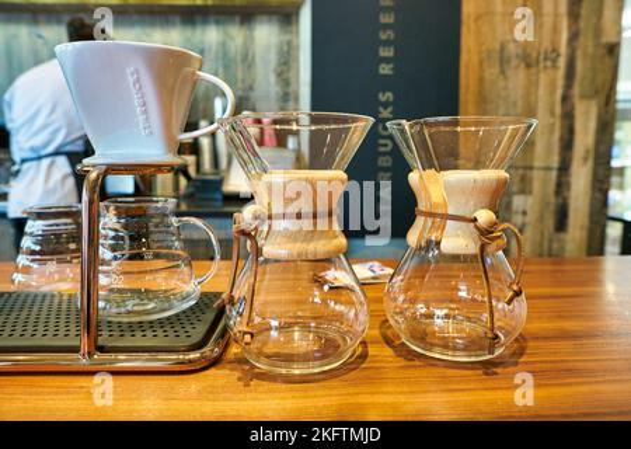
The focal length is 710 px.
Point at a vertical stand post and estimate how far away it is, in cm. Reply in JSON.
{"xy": [90, 263], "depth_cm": 56.3}
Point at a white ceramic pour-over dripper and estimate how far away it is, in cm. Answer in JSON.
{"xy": [135, 98], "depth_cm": 55.6}
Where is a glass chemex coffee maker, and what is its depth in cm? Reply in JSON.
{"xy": [295, 242], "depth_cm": 55.0}
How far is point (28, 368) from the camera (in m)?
0.551
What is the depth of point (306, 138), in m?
0.576
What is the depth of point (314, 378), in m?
0.543
